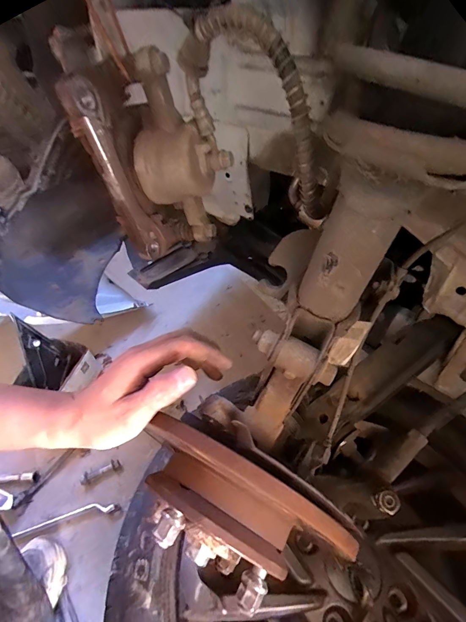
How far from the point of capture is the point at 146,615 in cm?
34.8

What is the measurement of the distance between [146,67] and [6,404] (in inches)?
11.87

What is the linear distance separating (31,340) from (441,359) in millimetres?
771

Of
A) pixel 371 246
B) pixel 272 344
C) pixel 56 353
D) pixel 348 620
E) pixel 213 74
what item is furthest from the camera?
pixel 56 353

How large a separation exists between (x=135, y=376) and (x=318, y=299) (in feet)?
0.510

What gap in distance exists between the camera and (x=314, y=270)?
239mm

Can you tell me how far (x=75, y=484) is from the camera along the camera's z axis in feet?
2.029

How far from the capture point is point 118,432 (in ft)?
0.809

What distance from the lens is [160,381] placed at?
0.785 ft

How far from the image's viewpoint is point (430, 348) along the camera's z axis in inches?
15.49

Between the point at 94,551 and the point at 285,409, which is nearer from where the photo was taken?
the point at 285,409

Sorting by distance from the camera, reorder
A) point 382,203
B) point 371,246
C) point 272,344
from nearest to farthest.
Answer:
point 382,203 → point 371,246 → point 272,344

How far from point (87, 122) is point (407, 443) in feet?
1.414

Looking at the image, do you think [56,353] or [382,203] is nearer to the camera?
[382,203]

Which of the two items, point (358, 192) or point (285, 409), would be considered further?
point (285, 409)

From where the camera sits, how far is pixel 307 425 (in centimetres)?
36.8

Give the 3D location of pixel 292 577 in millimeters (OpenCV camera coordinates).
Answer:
(68, 305, 364)

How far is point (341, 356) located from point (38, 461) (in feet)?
2.235

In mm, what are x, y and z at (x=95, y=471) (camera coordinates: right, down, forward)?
(-274, 320, 633)

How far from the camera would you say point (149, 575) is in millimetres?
372

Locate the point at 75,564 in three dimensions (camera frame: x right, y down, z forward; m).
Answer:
(-0.268, 0.429, 0.539)

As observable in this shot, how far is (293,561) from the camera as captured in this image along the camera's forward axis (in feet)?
1.225

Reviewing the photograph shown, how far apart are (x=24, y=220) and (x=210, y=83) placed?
1.430ft
